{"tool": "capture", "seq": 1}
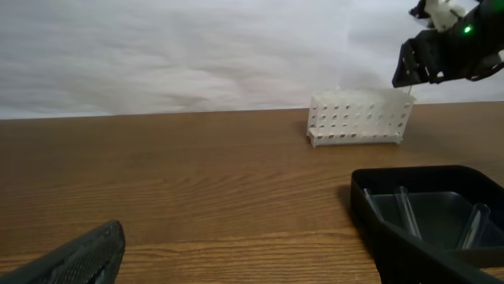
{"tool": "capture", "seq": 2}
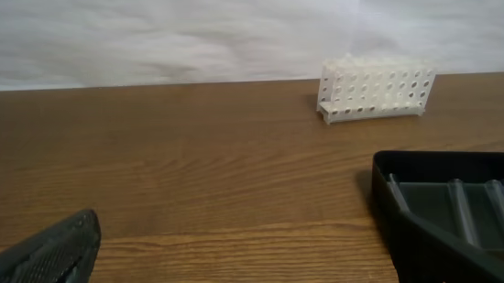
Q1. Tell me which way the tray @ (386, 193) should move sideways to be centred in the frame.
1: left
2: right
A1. 1

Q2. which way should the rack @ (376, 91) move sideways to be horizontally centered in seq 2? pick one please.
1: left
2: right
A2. 1

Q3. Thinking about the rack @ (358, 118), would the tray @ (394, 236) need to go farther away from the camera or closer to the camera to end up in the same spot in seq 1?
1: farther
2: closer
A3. 1

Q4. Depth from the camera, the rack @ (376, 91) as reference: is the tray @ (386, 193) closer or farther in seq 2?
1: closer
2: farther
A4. 1

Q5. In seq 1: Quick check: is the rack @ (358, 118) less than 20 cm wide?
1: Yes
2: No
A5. 1

